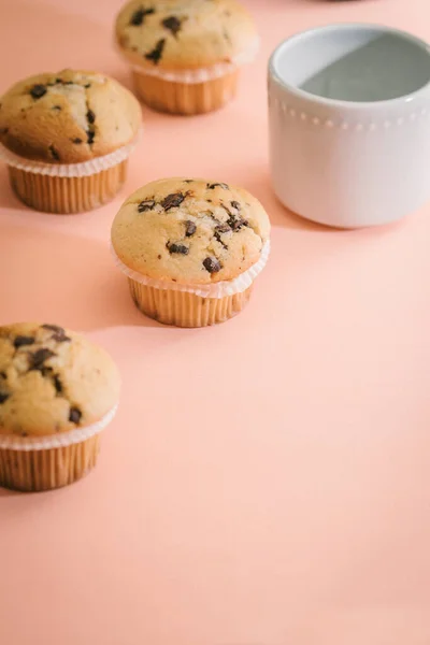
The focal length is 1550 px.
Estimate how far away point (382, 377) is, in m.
0.680
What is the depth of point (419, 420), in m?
0.659
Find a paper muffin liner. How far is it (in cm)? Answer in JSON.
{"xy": [201, 289], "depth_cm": 68.6}
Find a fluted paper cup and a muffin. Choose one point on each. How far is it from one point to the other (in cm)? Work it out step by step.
Fluted paper cup: pixel (191, 296), depth ≈ 69.2 cm
Muffin: pixel (190, 249), depth ≈ 68.6 cm
Gap across the image ≈ 2.0 cm
Depth gap = 69.2 - 68.6 = 0.6 cm
Straight-line distance = sqrt(gap across the image^2 + depth gap^2) = sqrt(2.0^2 + 0.6^2) = 2.1 cm
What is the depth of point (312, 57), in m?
0.772
